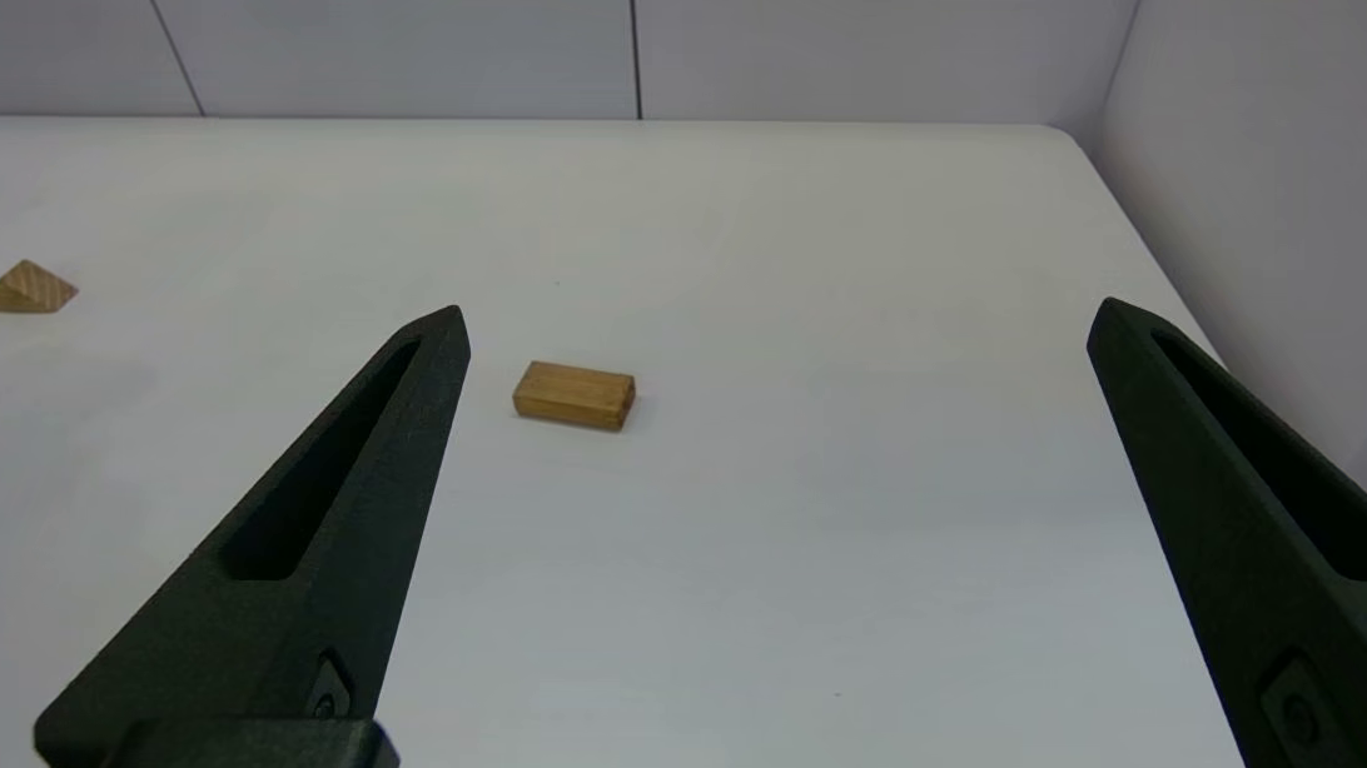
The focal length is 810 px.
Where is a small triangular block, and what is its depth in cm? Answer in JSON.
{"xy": [29, 290], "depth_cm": 49.4}
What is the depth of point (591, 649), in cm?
31.4
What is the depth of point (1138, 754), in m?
0.279
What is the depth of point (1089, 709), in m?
0.292
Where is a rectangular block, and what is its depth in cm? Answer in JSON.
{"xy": [563, 393], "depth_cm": 41.3}
